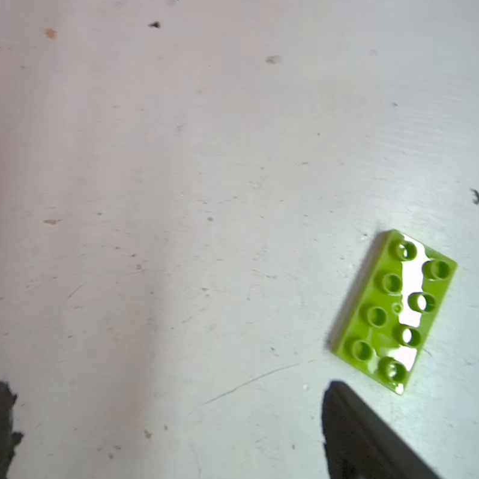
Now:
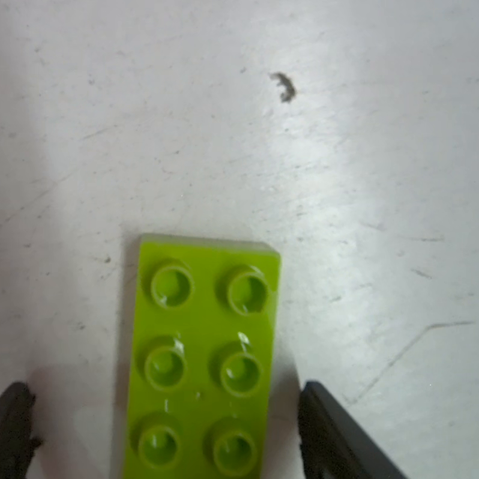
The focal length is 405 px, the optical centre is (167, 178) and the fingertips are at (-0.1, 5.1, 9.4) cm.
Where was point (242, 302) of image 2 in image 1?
[435, 273]
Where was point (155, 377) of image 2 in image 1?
[386, 286]
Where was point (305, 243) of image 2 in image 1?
[466, 272]
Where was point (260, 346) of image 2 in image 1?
[436, 299]
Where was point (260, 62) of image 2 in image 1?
[467, 181]
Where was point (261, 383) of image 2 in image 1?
[431, 318]
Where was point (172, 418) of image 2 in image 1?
[386, 308]
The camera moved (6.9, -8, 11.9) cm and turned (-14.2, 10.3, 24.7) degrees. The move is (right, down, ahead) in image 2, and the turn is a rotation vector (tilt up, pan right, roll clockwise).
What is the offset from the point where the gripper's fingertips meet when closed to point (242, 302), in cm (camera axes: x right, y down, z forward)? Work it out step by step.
Match in image 1: (435, 273)
Lens distortion: small
Corrected for the turn = (435, 273) rotated by (14.2, -10.3, -24.7) degrees = (336, 75)
Parallax in y = 75 - 302 = -227 px
Pixels from centre = 75 - 178 = -103 px
Depth = (focal length * move down - pixels from centre * move ahead) / parallax = (405 * (-8) - (-103) * 11.9) / (-227) = (-3240 - (-1225.7)) / (-227) = -2014.3 / (-227) = 8.9 cm
Right of the camera ~ 1.7 cm
Down from the camera ~ 2.5 cm
From the fingertips = (right, down, depth) - fingertips = (1.7, 2.5, 8.9) - (-0.1, 5.1, 9.4) = (1.8, -2.6, -0.5) cm
Between the fingers? no
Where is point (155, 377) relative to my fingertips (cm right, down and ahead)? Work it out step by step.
Match in image 1: (386, 286)
Lens distortion: small
Corrected for the turn = (386, 286) rotated by (14.2, -10.3, -24.7) degrees = (302, 104)
Parallax in y = 104 - 377 = -273 px
Pixels from centre = 104 - 178 = -74 px
Depth = (focal length * move down - pixels from centre * move ahead) / parallax = (405 * (-8) - (-74) * 11.9) / (-273) = (-3240 - (-880.6)) / (-273) = -2359.4 / (-273) = 8.6 cm
Right of the camera ~ -0.3 cm
Down from the camera ~ 4.0 cm
From the fingertips = (right, down, depth) - fingertips = (-0.3, 4.0, 8.6) - (-0.1, 5.1, 9.4) = (-0.2, -1.1, -0.8) cm
Between the fingers? maybe
